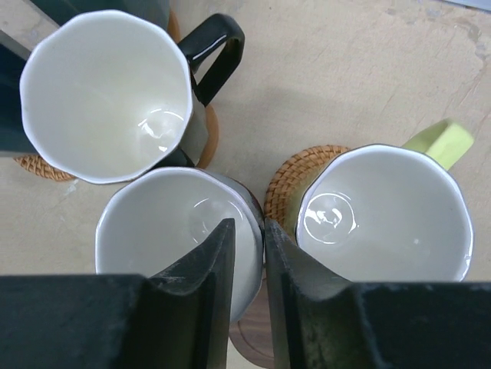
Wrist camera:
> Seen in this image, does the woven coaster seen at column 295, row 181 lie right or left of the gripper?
Right.
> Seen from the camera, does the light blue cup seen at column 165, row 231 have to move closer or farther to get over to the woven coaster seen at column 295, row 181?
Farther.
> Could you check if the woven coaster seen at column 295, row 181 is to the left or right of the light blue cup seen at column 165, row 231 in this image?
Right.
